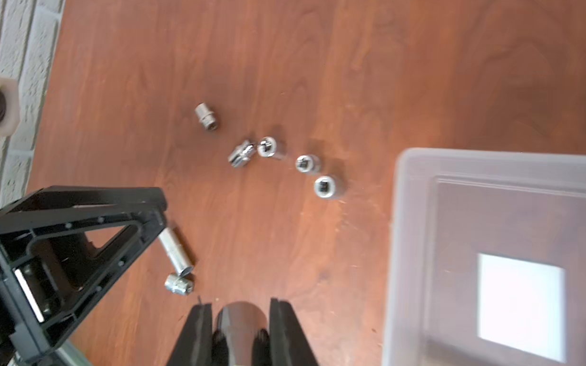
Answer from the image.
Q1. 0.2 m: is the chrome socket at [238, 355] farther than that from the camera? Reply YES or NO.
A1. NO.

